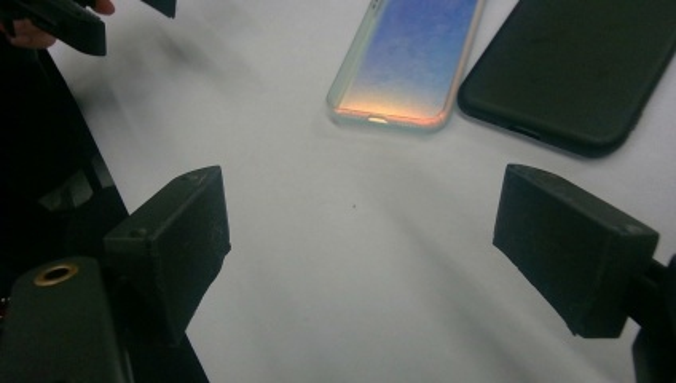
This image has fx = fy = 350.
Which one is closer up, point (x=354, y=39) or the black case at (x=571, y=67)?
black case at (x=571, y=67)

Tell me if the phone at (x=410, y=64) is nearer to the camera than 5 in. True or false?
false

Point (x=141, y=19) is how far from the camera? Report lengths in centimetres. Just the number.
36

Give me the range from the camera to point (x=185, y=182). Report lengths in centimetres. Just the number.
8

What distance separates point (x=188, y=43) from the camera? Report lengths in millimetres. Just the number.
310

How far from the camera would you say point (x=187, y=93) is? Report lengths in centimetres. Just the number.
28

